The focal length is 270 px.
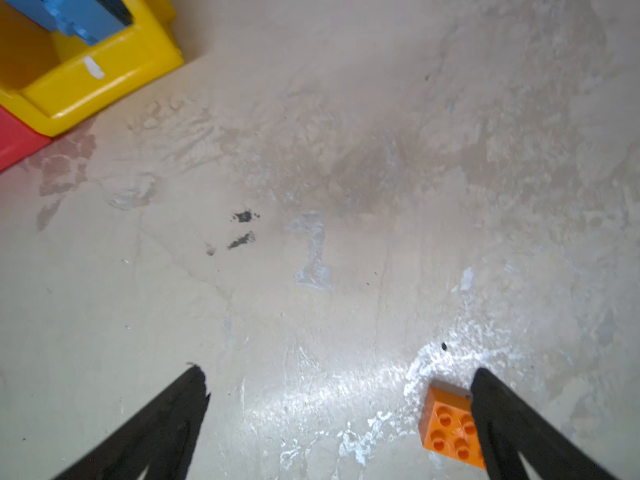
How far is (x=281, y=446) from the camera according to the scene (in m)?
0.220

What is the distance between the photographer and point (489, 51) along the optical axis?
190 mm

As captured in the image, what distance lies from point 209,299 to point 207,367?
0.052 meters

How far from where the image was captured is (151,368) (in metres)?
0.241

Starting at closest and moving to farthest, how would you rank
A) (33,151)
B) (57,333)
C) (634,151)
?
(634,151)
(33,151)
(57,333)

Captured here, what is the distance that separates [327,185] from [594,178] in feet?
0.629

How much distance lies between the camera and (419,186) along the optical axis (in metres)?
0.200

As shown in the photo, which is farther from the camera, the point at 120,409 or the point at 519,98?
the point at 120,409

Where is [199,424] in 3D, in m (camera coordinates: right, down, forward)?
(-0.042, 0.060, 0.098)

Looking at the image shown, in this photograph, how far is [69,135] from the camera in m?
0.254

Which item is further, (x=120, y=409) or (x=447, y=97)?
(x=120, y=409)

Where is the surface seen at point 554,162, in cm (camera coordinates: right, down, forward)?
(17.0, -5.2, 18.2)

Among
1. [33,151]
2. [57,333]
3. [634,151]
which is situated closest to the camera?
[634,151]

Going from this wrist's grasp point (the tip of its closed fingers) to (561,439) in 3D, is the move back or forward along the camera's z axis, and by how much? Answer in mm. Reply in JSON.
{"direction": "back", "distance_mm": 33}

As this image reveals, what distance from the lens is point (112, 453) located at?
0.066 meters

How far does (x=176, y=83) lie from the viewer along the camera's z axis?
235 mm

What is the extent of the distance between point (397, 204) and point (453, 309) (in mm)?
84

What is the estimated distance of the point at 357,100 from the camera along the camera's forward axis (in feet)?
0.682

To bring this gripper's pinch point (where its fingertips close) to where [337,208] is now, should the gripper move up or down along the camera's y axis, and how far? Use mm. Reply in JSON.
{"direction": "up", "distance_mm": 73}

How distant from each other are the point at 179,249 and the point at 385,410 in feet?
0.673

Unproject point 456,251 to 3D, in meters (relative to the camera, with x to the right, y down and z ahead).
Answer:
(0.103, 0.008, 0.195)

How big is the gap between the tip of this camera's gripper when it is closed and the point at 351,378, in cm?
12.6

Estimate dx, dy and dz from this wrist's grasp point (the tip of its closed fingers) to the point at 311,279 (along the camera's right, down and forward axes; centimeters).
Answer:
(-1.3, -2.1, 11.9)

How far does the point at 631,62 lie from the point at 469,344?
21.9 centimetres

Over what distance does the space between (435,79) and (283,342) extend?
0.224 m

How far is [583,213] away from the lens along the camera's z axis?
0.587 ft

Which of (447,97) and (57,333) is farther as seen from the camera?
(57,333)
